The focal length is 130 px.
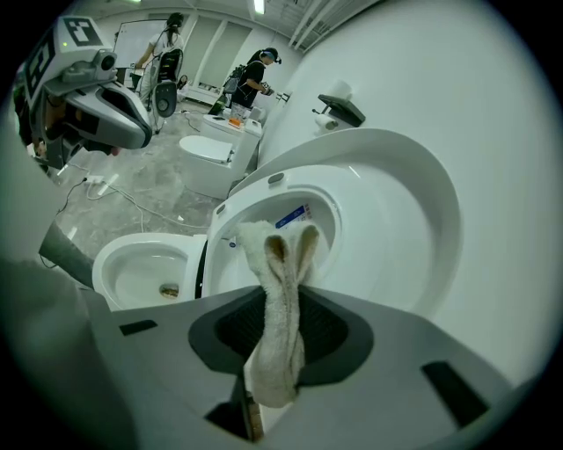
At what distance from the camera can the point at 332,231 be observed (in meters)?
0.186

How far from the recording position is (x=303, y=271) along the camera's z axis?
100 mm

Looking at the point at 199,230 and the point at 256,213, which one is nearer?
the point at 256,213

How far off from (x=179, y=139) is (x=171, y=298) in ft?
6.526

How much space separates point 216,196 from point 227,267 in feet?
3.299

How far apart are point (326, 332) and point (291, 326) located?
3.1 centimetres

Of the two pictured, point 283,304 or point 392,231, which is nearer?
point 283,304

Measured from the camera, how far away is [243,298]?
7.7 cm

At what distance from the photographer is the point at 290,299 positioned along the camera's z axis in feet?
0.292

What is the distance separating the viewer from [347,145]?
18.8 centimetres

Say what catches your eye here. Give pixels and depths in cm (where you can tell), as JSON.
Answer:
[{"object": "bowl", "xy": [145, 268]}, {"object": "person", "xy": [259, 75]}, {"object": "cloth", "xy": [280, 300], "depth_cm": 8.8}]

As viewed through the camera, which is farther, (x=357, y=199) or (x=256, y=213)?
(x=256, y=213)

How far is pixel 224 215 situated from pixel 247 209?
0.083 m

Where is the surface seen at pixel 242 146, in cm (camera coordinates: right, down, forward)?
(-27.7, -53.1, 82.2)

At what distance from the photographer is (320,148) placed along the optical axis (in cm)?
22.0

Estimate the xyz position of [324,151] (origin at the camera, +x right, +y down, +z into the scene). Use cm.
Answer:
(7.7, -13.2, 22.2)

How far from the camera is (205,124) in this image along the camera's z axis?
1.136 metres

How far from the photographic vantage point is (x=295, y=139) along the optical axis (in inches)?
32.81
